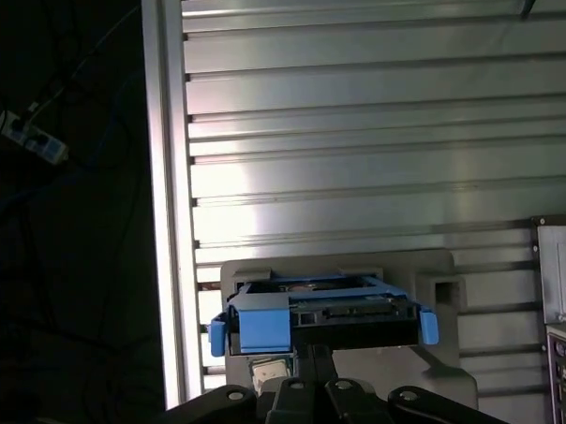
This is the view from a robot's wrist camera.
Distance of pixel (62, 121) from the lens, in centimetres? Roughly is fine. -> 117 cm.
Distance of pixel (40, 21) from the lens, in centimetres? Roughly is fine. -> 118 cm.
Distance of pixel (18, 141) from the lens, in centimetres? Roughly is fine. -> 113 cm.
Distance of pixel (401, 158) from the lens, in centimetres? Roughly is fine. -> 35 cm.
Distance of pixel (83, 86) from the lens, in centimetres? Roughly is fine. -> 117 cm.
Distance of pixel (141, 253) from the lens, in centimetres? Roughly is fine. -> 115 cm.
